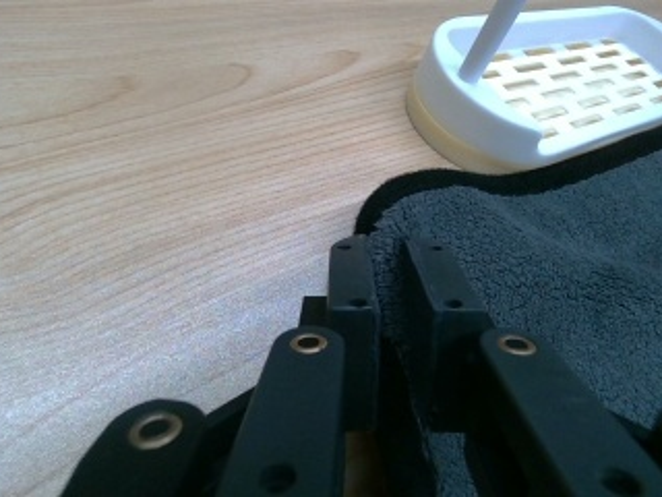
Query: Is distance camera to the point at (108, 162) smaller than 300 mm? Answer yes or no.
Result: yes
Query: camera to the point at (172, 100) distance pls
Result: Looks like 150 mm.
Query: Could you estimate how much farther the point at (425, 181) is from the camera than the point at (135, 288)?
Result: Roughly 27 mm.
Query: Estimate the distance from the camera to the point at (183, 288).
Result: I'd say 114 mm.
Query: How far does the camera sit from the point at (199, 52)?
Result: I'd estimate 168 mm.
Query: What distance is the point at (261, 164) from the camera at?
Result: The point at (261, 164) sits about 143 mm away.
Query: Judging from the image, how far is the point at (199, 52) from the point at (261, 164)?
Result: Around 59 mm, point to point.
